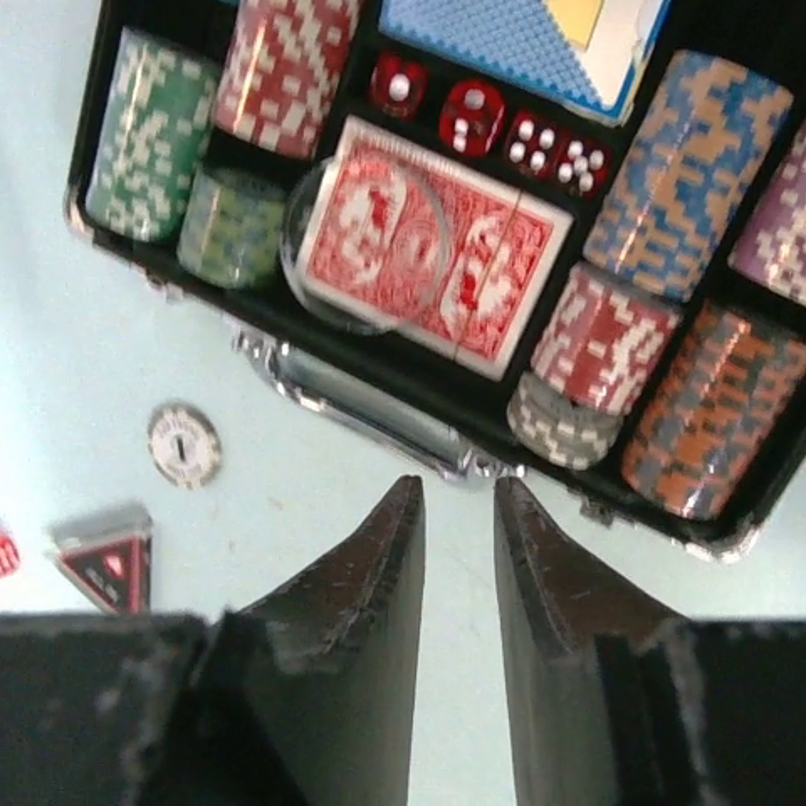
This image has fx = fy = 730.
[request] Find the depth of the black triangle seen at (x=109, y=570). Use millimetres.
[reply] 377 mm
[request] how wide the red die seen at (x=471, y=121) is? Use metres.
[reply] 0.021 m
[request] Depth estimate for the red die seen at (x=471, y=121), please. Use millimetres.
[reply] 250 mm
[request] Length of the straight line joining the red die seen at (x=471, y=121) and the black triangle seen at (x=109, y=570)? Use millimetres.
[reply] 292 mm
